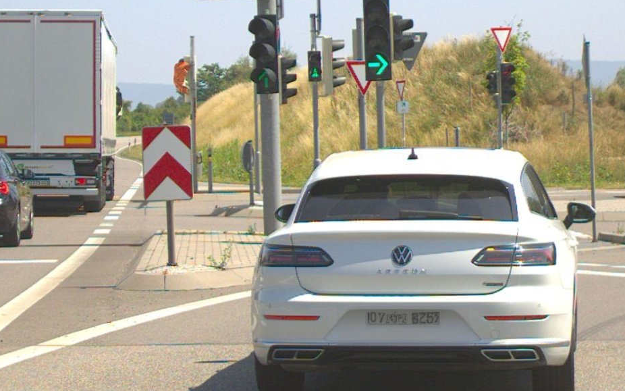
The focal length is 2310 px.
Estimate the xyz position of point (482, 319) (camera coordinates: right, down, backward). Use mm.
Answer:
(877, 633, -11908)

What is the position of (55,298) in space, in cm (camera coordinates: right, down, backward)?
(-243, 96, -2187)

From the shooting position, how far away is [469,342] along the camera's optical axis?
11.9m

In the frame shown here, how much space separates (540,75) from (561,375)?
6578cm

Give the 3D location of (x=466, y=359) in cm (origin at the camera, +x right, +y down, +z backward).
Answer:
(79, 83, -1187)

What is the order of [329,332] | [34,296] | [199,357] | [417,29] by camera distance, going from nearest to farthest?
[329,332] < [199,357] < [34,296] < [417,29]

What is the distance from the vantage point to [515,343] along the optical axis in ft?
39.0

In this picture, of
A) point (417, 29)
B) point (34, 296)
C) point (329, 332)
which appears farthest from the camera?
point (417, 29)

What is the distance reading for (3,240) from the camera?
31751mm

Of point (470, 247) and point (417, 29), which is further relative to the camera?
point (417, 29)

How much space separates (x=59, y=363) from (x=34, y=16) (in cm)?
2947

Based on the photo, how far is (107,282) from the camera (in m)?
24.2

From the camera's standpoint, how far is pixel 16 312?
65.7ft

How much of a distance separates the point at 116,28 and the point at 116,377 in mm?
30204

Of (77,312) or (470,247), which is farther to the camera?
(77,312)

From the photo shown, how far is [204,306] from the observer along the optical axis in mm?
20813

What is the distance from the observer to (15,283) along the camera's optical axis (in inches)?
954

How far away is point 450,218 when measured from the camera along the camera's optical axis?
12.0 meters

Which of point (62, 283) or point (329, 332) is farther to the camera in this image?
point (62, 283)

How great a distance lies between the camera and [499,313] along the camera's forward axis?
11874 mm

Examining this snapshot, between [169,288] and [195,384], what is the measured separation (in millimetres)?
8930

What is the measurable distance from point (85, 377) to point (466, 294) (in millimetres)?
3367

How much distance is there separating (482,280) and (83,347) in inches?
214
